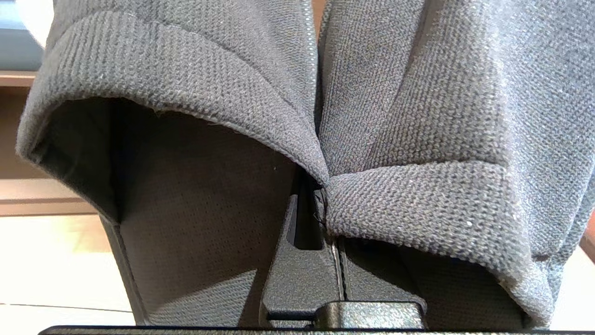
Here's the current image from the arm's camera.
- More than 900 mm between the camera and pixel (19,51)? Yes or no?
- no
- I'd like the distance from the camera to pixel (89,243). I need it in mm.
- around 802 mm
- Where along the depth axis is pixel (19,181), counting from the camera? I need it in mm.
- around 816 mm
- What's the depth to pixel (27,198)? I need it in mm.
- around 782 mm
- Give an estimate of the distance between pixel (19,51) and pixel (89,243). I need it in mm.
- around 491 mm
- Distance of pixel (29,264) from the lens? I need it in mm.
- around 749 mm
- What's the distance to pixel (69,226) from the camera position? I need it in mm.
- around 829 mm
